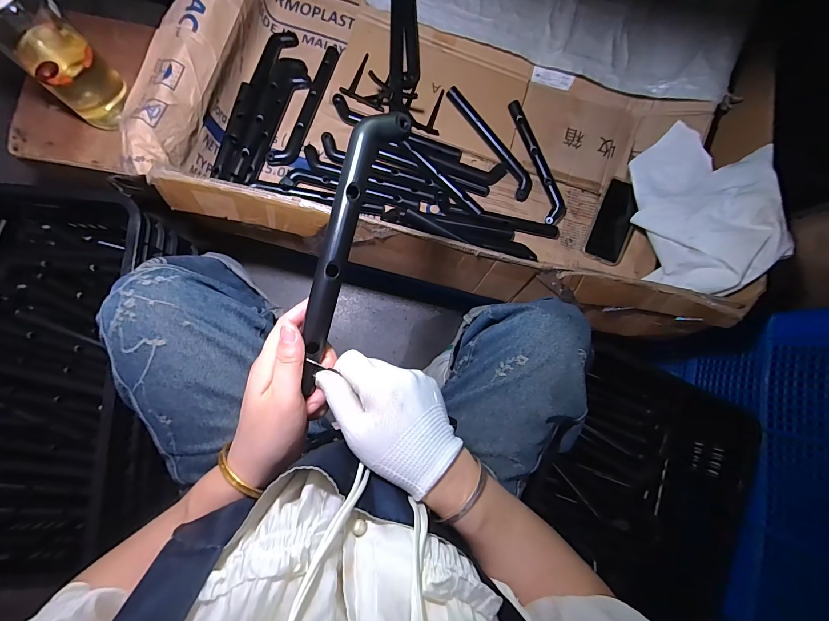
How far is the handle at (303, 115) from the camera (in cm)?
64.6
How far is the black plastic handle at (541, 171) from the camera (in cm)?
69.8
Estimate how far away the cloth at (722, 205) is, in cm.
62.6
